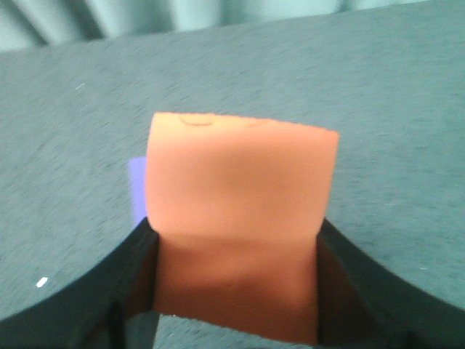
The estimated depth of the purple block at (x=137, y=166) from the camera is 27.2 cm.
